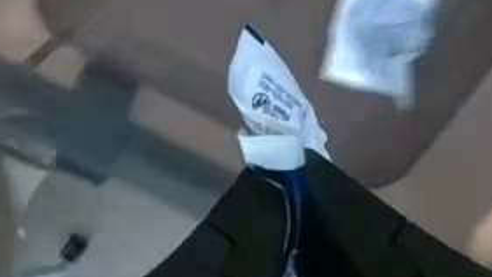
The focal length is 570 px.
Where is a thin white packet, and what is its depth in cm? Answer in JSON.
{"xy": [382, 27], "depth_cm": 21.3}
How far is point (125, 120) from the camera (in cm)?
25.2
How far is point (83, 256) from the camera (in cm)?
29.1
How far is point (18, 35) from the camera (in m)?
0.242
